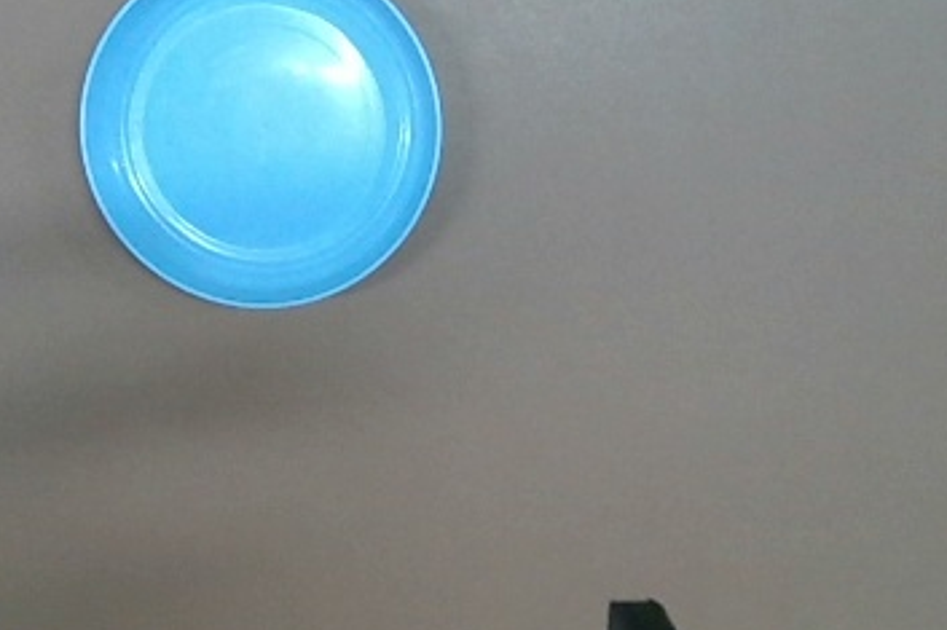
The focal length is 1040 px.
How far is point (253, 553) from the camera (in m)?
0.623
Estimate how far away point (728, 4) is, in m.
0.578
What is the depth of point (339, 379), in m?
0.609
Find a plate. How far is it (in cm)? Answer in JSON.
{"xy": [261, 105], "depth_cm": 58.1}
